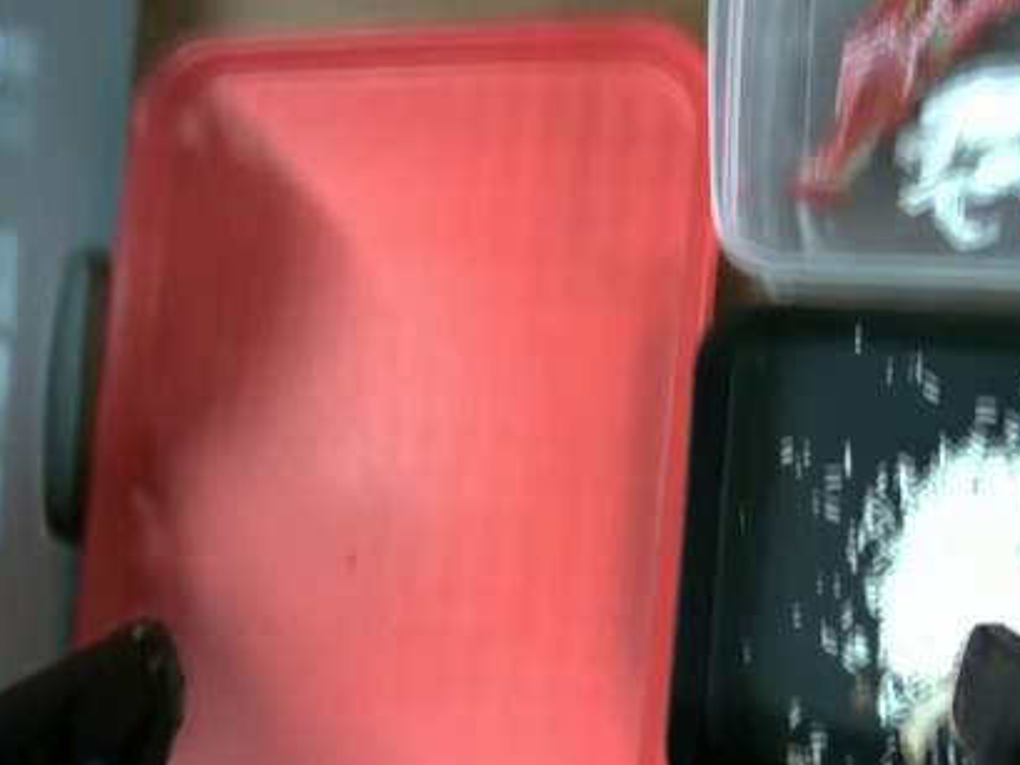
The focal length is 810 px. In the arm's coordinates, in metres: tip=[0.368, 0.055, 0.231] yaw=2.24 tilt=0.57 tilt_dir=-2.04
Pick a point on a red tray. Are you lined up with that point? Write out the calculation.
Red tray: pixel (412, 300)
Going straight down, the gripper lands at: (726, 501)
Offset right in the image ≈ -0.140 m
Offset up in the image ≈ 0.087 m
Image right, in the arm's axes = (cos(yaw), sin(yaw)) = (cos(2.24), sin(2.24)) = (-0.620, 0.784)
Image up, in the arm's axes = (-sin(yaw), cos(yaw)) = (-0.784, -0.620)
Move = offset right × image right + offset up × image up = -0.140 × (-0.620, 0.784) + 0.087 × (-0.784, -0.620) = (0.019, -0.164) m
Goal = tip + move = (0.368, 0.055) + (0.019, -0.164) = (0.387, -0.109) m
Length of the move = √(0.019² + (-0.164)²) = 0.165 m
Lined up (within 0.02 m)? 0.165 ≥ 0.02, so no
